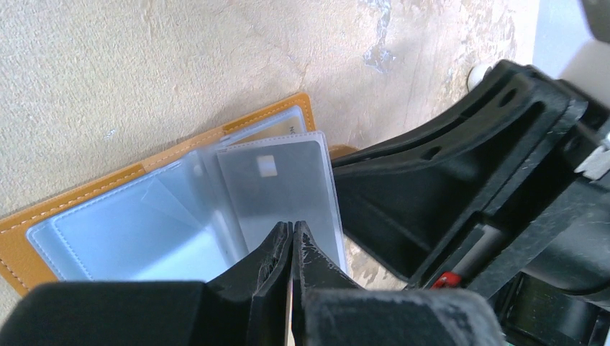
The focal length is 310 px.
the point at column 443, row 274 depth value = 137 millimeters
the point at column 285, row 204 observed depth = 153 millimeters
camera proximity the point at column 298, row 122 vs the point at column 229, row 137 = the point at column 229, row 137
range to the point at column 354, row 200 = 155 millimeters
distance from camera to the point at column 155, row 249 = 147 millimeters
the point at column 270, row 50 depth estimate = 168 millimeters
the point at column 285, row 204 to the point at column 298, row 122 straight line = 60 millimeters
